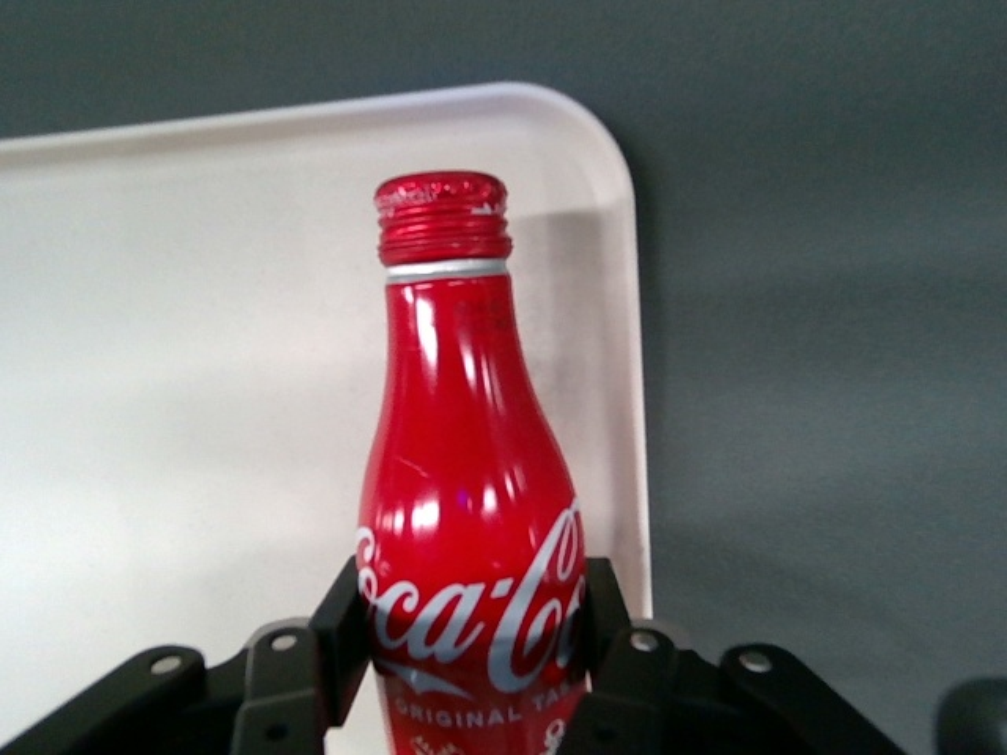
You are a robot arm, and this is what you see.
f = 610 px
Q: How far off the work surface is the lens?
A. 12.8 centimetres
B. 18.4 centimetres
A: B
